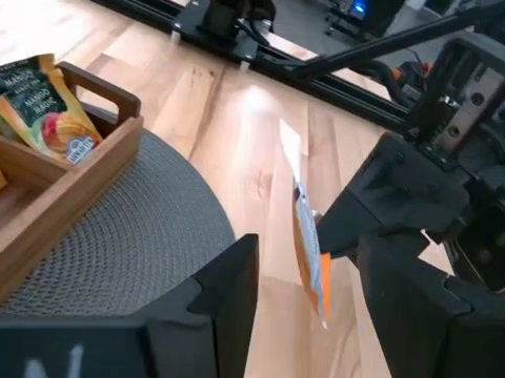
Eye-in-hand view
Measured from the fingertips, the wooden tray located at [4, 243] is 17.0 cm away.
